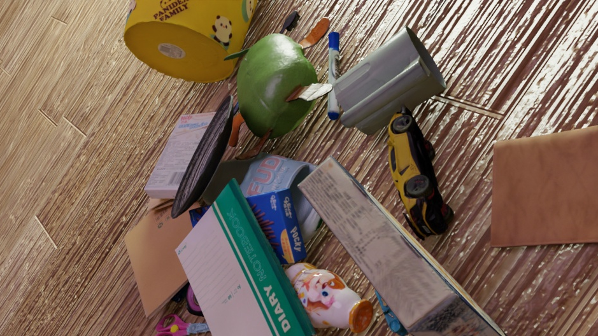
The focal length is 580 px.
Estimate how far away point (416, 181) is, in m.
0.59
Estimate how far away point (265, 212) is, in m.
0.70
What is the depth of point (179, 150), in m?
0.89
